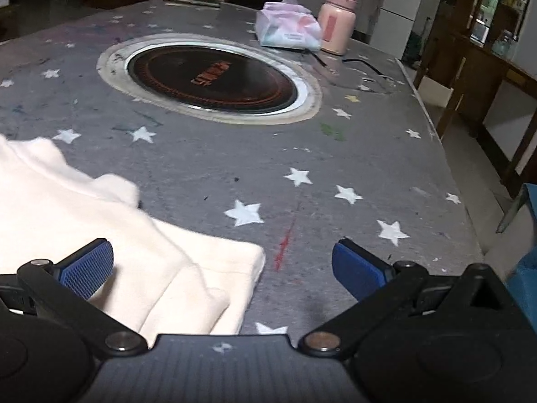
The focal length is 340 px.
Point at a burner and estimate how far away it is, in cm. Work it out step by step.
Pixel: (195, 75)
Edge pixels: (128, 62), (297, 95)
Apparent size = sqrt((297 - 128)^2 + (95 - 62)^2) = 172 px
Physical size ≈ 23.5 cm
Depth = focal length * physical size / apparent size = 340 * 23.5 / 172 = 46.5 cm
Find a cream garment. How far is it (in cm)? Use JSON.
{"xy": [5, 211], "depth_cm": 17.0}
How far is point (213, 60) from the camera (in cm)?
50.3
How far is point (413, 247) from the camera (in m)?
0.237
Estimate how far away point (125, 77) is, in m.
0.397
